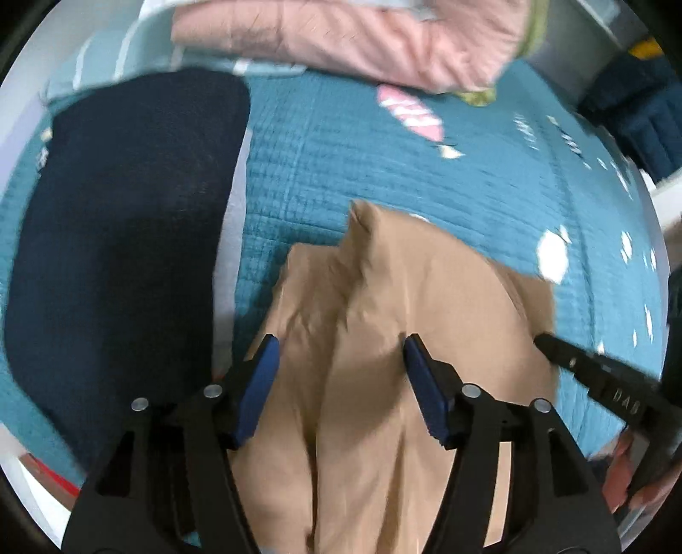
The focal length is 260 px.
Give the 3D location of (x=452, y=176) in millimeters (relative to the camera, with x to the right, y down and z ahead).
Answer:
(127, -112, 265)

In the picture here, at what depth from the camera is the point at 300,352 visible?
0.12 meters

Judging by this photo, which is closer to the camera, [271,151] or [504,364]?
[504,364]

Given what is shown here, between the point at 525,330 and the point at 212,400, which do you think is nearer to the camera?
the point at 212,400

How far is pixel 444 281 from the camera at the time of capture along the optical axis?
0.13 m

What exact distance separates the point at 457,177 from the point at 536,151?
0.26m

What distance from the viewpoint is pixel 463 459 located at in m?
0.05

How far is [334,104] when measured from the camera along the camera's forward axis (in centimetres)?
25.5

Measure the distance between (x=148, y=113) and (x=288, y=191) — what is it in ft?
0.46

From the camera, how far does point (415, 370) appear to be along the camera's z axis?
9.9 centimetres

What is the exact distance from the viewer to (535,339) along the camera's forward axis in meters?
0.15

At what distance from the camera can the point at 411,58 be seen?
0.723 feet

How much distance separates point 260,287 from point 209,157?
0.10 m

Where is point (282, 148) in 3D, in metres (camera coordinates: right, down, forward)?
(-0.056, -0.121, 0.227)

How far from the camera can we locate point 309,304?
13.5 cm

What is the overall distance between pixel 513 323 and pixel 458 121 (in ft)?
0.97

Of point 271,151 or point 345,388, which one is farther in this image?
point 271,151
